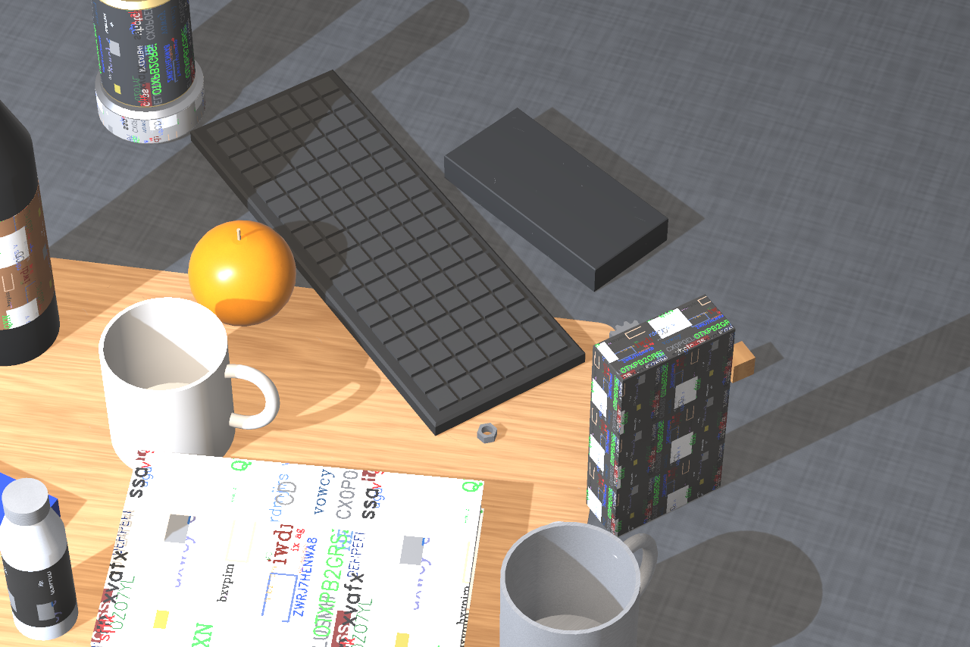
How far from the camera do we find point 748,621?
2072 mm

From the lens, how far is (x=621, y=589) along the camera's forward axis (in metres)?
2.018

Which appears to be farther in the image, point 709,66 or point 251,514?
point 709,66

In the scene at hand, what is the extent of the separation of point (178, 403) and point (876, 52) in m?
0.692

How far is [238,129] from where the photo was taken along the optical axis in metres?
2.366

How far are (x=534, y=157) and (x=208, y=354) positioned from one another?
1.062 feet

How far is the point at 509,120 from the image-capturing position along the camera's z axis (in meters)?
2.361

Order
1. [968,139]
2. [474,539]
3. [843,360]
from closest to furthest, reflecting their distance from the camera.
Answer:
[474,539] < [843,360] < [968,139]

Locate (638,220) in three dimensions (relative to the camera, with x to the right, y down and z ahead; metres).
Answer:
(0.116, -0.077, 2.289)

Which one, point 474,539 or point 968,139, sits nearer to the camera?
point 474,539

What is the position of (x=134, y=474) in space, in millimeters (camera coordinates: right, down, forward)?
(-244, 105, 2116)

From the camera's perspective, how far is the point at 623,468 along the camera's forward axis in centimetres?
206.4

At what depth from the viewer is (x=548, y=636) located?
76.53 inches

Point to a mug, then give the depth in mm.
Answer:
[171,361], 2191 mm

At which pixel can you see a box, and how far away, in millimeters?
(555, 198), 2305 millimeters

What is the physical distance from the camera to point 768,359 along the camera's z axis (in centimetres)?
223.1

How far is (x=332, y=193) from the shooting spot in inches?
91.43

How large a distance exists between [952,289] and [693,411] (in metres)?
0.311

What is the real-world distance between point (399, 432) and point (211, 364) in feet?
0.473
